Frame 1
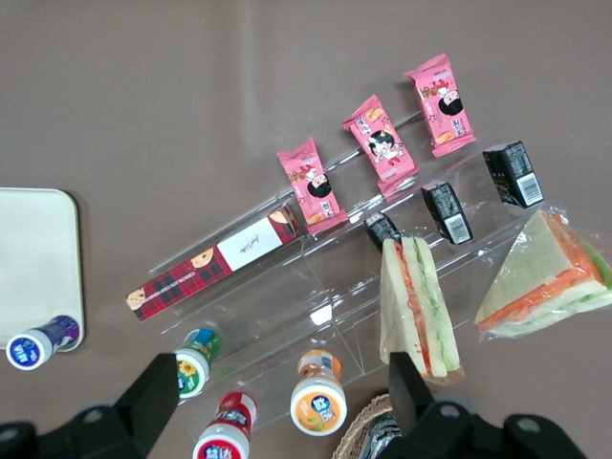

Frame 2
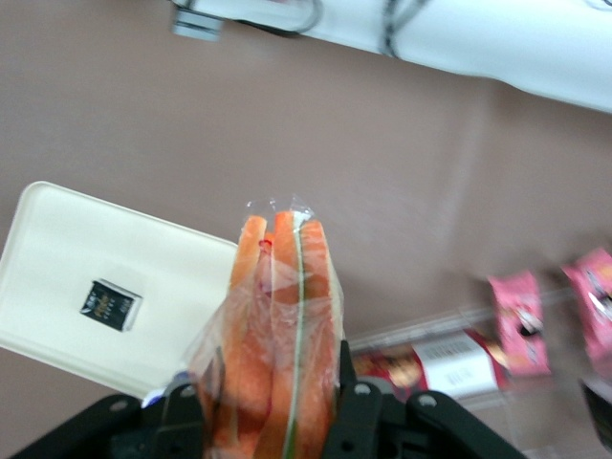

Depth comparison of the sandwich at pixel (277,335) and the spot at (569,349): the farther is the spot at (569,349).
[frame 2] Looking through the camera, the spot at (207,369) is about 11.7 cm away.
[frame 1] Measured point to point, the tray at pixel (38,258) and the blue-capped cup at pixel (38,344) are 14.5 cm apart.
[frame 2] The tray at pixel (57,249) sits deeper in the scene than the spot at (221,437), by 47.2 cm.
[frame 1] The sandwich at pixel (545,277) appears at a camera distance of 33.6 cm.
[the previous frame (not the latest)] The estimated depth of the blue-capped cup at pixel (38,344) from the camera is 51.9 cm.
